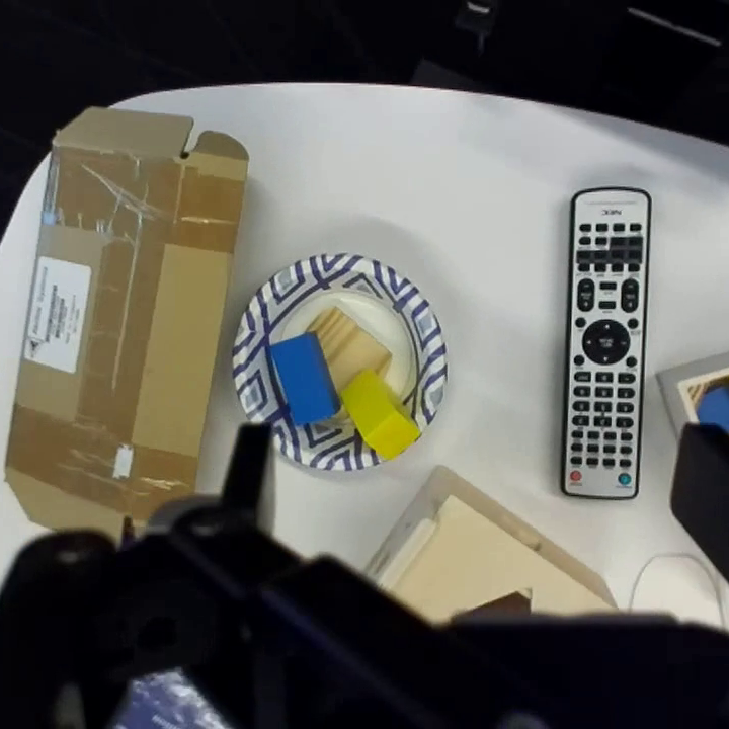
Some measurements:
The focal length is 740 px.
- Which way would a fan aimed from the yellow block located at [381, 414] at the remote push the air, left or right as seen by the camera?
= right
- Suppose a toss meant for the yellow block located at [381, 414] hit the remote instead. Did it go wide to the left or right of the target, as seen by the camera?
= right
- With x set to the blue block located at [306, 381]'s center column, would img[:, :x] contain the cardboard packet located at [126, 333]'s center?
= yes
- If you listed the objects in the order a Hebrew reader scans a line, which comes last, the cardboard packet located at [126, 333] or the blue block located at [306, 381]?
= the cardboard packet
